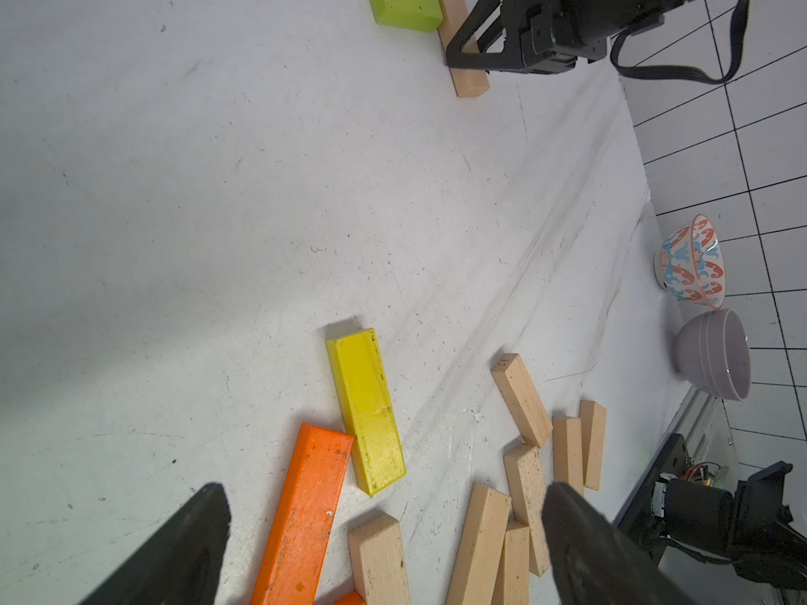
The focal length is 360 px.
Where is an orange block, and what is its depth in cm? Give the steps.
Location: (305, 514)
Edges: (274, 517), (330, 532)
Span in pixels = √((330 − 274)² + (532 − 517)²) = 58 px
Physical span ≈ 3.1 cm
Distance = focal length × physical span ÷ span in pixels = 360 × 3.1 ÷ 58 = 19.2 cm
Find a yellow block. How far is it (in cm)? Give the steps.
Location: (355, 353)
Edges: (343, 418), (392, 407)
Span in pixels = √((392 − 343)² + (418 − 407)²) = 50 px
Physical span ≈ 3.1 cm
Distance = focal length × physical span ÷ span in pixels = 360 × 3.1 ÷ 50 = 22.3 cm
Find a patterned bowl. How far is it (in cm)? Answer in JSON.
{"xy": [688, 258], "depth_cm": 45.6}
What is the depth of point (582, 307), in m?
0.388
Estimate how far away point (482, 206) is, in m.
0.314
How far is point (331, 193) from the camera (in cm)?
23.4
